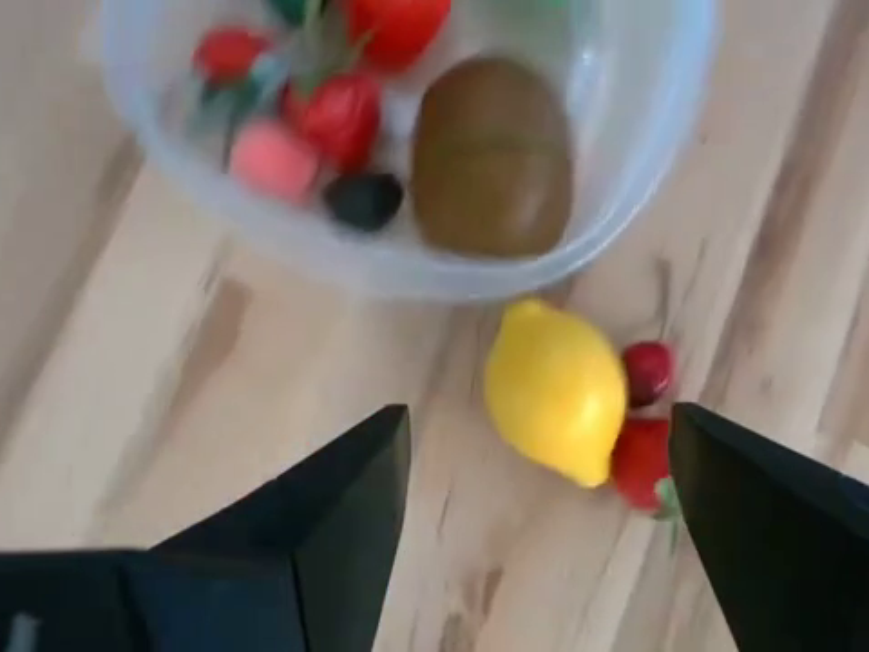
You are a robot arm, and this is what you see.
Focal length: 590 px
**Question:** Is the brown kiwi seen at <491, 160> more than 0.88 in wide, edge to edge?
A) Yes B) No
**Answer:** A

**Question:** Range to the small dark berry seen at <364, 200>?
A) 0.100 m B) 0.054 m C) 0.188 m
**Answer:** C

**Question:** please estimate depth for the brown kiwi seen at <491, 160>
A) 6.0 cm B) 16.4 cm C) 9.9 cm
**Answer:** B

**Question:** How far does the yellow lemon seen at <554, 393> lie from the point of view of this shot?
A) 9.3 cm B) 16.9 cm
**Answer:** B

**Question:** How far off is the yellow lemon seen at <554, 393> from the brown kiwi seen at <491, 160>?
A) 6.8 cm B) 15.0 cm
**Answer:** A

